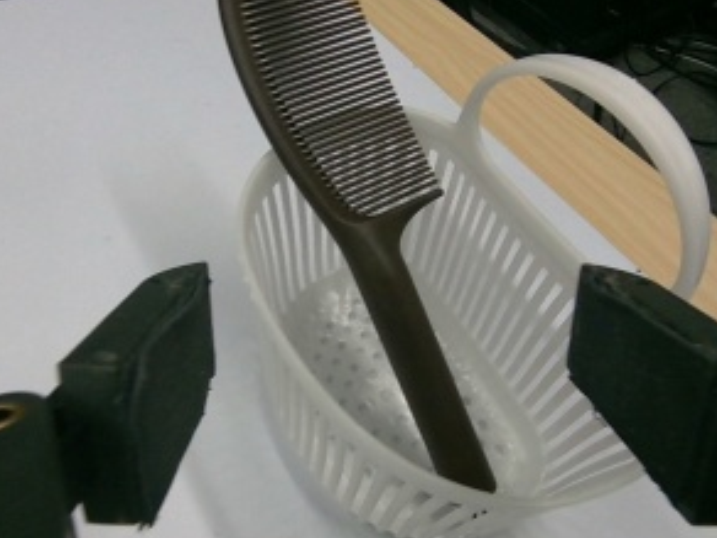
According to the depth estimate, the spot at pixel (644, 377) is 0.08 m from the camera.
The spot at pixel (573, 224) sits 0.30 m from the camera.
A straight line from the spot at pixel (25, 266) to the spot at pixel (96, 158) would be 0.08 m long.
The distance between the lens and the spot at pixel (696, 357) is 0.07 m.
